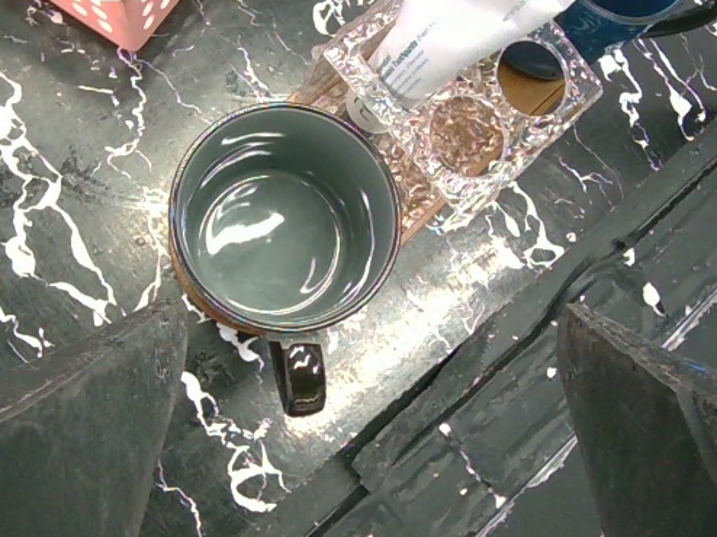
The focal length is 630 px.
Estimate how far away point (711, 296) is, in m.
0.43
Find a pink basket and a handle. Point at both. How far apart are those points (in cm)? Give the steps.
Pink basket: pixel (126, 18), depth ≈ 29.1 cm
Handle: pixel (293, 356), depth ≈ 24.5 cm
Gap in the image plane ≈ 17.1 cm
Depth gap = 29.1 - 24.5 = 4.6 cm
Distance = √(gap in the image plane² + depth gap²) = √(17.1² + 4.6²) = 17.7 cm
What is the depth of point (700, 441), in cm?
8.5
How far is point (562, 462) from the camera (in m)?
0.38
